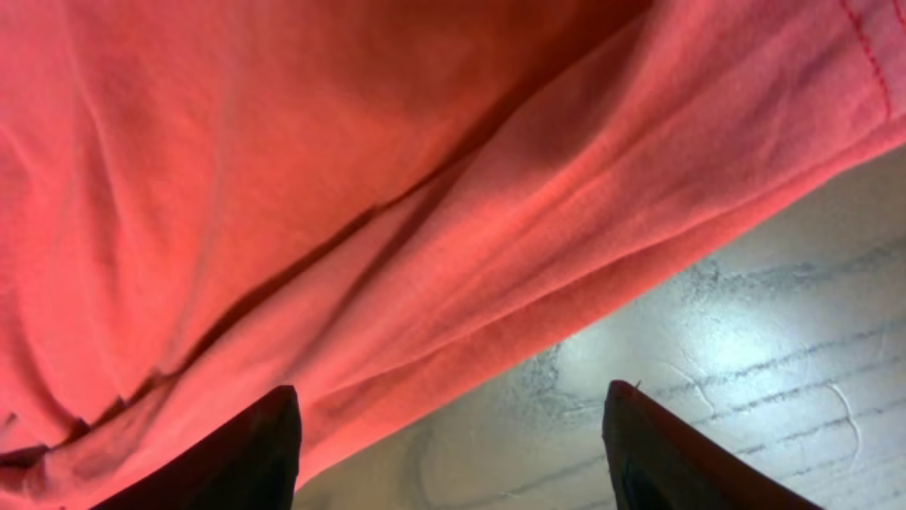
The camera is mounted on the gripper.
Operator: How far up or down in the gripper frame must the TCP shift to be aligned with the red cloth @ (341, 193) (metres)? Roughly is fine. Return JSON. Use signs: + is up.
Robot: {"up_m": 0.02}
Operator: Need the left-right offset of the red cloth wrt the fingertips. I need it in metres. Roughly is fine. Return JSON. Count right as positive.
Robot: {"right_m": -0.04}
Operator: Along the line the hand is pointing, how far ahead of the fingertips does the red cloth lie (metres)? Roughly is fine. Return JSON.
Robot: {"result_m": 0.09}
